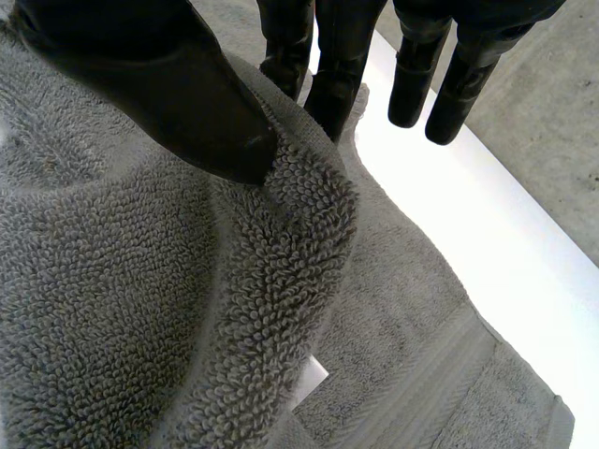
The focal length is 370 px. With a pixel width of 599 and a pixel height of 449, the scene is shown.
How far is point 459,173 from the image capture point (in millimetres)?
458

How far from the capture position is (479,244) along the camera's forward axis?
1.202 ft

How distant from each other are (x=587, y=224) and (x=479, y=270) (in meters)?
0.331

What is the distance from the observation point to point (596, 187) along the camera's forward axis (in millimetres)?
523

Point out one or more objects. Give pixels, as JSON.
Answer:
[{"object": "towel", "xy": [141, 310]}, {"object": "small white label", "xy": [314, 379]}]

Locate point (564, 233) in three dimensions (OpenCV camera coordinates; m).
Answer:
(0.403, 0.018, 0.548)

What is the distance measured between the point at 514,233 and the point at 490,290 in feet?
0.475

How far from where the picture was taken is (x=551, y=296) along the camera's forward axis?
1.251 ft

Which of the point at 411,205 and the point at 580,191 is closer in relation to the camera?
the point at 411,205

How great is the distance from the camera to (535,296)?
1.193 feet

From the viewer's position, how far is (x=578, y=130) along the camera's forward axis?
1.740ft

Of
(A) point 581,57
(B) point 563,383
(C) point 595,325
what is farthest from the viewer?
(A) point 581,57

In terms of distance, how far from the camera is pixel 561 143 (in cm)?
54.7

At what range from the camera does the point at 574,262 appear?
490mm

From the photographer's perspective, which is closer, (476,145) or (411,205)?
(411,205)

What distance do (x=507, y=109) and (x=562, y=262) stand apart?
0.266 m

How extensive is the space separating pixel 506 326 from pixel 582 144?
38.3 cm

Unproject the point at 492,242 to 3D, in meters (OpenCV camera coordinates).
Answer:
(0.207, 0.022, 0.387)
